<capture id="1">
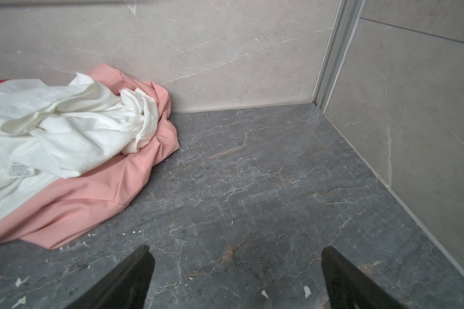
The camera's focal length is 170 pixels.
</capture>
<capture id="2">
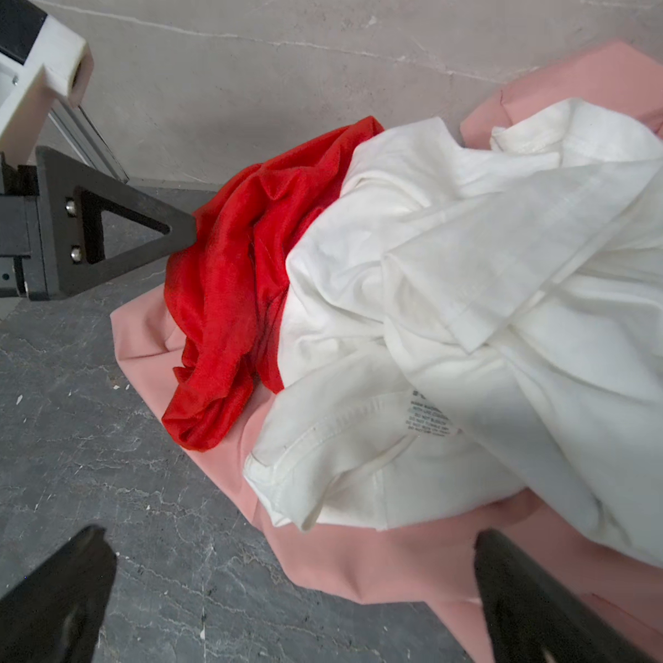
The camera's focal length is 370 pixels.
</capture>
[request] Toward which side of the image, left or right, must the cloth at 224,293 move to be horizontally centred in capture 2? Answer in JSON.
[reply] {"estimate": "right"}
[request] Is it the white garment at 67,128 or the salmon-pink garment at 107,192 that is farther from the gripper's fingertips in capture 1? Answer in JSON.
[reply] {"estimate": "white garment"}
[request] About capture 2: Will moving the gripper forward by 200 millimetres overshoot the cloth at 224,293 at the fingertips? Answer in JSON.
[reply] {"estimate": true}
